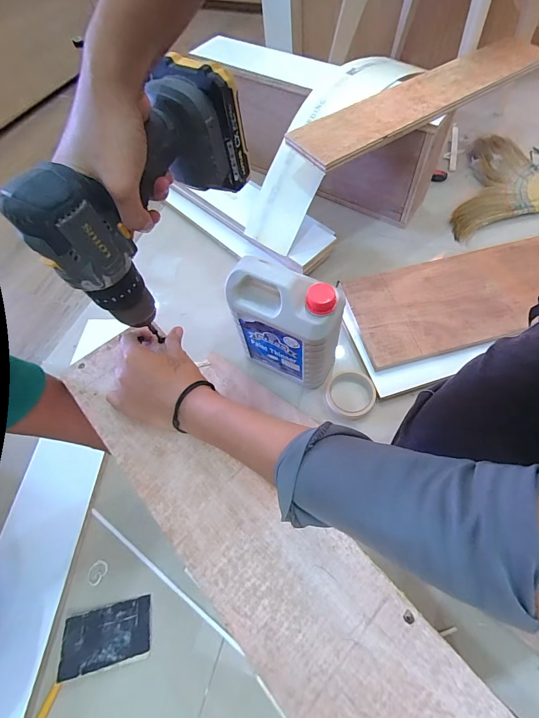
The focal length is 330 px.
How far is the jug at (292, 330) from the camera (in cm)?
56.7
